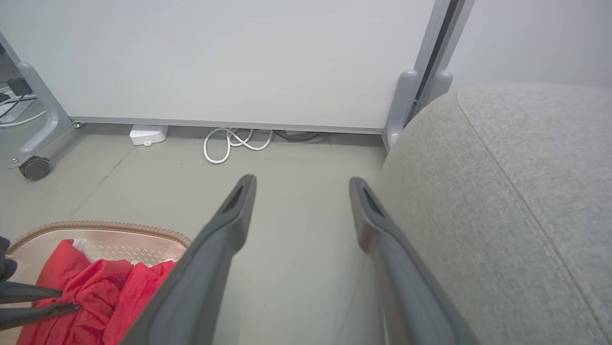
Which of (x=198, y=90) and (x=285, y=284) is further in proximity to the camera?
(x=198, y=90)

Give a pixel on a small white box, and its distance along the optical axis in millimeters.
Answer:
(147, 134), 689 millimeters

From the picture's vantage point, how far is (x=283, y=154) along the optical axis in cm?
67.9

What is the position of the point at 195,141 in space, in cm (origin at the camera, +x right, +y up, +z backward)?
(-33.2, 9.0, -71.4)

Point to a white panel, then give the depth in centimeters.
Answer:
(239, 58), 52.4 centimeters

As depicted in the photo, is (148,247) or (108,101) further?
(108,101)

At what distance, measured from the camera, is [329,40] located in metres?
0.488

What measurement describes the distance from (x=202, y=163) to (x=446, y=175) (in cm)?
60.4

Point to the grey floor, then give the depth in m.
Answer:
(296, 230), 0.508 m

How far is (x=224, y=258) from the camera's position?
0.241ft

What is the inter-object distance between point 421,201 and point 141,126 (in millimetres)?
802

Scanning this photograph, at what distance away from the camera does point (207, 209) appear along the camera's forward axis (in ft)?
1.779

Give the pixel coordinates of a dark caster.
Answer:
(34, 168)

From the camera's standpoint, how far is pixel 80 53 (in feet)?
1.739

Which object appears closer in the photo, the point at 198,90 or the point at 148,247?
the point at 148,247

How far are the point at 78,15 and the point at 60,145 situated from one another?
434mm

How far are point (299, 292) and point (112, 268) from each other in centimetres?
28.6

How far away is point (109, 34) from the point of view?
0.497 m

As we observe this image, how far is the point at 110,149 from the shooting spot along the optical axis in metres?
0.685

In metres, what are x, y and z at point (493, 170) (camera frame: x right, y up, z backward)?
(0.143, 0.001, -0.173)

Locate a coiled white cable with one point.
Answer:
(234, 141)

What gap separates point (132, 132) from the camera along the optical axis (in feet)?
2.266
